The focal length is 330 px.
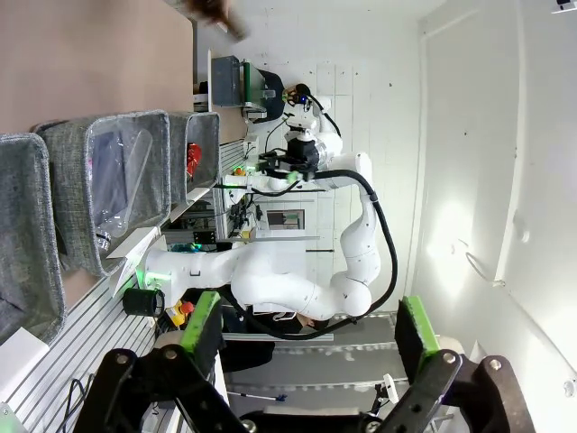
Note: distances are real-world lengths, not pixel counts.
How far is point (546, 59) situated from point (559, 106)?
0.352 metres

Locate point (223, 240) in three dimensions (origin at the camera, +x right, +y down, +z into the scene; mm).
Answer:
(-409, 120, 2024)

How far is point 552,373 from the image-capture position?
145.2 centimetres

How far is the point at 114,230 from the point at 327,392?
9.751 feet

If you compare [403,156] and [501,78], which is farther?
[403,156]

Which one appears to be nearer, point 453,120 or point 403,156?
point 453,120

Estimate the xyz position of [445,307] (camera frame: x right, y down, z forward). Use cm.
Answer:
(169.8, 92.5, 316.7)

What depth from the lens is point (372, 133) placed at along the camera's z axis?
3.672m

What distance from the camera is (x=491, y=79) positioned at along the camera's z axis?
218.2cm

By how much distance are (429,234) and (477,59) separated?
6.744 feet

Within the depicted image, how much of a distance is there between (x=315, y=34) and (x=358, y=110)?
101.7 cm

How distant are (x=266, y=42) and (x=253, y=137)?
1.329 meters

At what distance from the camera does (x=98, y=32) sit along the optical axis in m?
0.453

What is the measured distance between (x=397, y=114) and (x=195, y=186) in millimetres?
3290

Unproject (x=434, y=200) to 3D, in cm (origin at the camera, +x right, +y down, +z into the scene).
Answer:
(167.3, -23.6, 350.1)

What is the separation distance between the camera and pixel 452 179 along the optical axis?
10.033ft

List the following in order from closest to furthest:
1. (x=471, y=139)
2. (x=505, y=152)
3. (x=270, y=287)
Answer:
(x=270, y=287) → (x=505, y=152) → (x=471, y=139)

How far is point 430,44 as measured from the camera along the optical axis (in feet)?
10.465

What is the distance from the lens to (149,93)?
2.278 feet

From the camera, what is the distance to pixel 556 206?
5.192 feet

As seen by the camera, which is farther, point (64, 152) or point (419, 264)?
point (419, 264)

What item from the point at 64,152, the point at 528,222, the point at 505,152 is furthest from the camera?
the point at 505,152

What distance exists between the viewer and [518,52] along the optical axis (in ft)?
5.751
